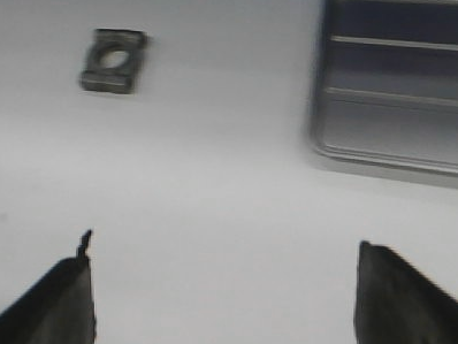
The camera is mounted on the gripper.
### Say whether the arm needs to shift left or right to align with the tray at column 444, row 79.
Pretty sure it's right.

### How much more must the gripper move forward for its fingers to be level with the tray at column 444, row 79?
Looks like 25.4 cm.

